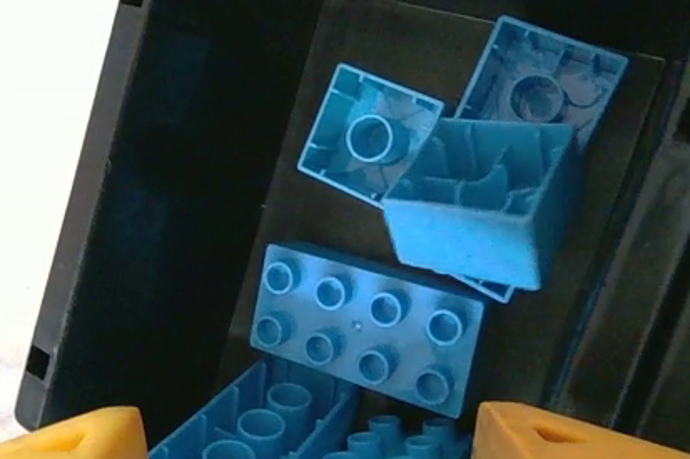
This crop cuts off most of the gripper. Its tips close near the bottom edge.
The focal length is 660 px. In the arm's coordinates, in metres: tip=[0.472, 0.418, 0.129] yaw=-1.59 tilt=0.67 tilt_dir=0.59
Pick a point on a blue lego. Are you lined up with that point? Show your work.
Blue lego: pixel (380, 327)
Where the gripper would land, going straight down: (439, 351)
Gap right in the picture ≈ -0.016 m
Gap up in the picture ≈ 0.005 m
Picture right, in the arm's axes = (cos(yaw), sin(yaw)) = (cos(-1.59), sin(-1.59)) = (-0.019, -1.000)
Picture up, in the arm's axes = (-sin(yaw), cos(yaw)) = (1.000, -0.019)
Move = gap right × picture right + gap up × picture up = -0.016 × (-0.019, -1.000) + 0.005 × (1.000, -0.019) = (0.005, 0.016) m
Goal = tip + move = (0.472, 0.418) + (0.005, 0.016) = (0.477, 0.434) m
Length of the move = √(0.005² + 0.016²) = 0.017 m
Lined up (within 0.02 m)? 0.017 < 0.02, so yes
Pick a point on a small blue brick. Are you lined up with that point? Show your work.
Small blue brick: pixel (483, 206)
Where the gripper would land, going straight down: (439, 351)
Gap right in the picture ≈ 0.016 m
Gap up in the picture ≈ 0.035 m
Picture right, in the arm's axes = (cos(yaw), sin(yaw)) = (cos(-1.59), sin(-1.59)) = (-0.019, -1.000)
Picture up, in the arm's axes = (-sin(yaw), cos(yaw)) = (1.000, -0.019)
Move = gap right × picture right + gap up × picture up = 0.016 × (-0.019, -1.000) + 0.035 × (1.000, -0.019) = (0.035, -0.017) m
Goal = tip + move = (0.472, 0.418) + (0.035, -0.017) = (0.507, 0.401) m
Length of the move = √(0.035² + (-0.017)²) = 0.039 m
Lined up (within 0.02 m)? 0.039 ≥ 0.02, so no
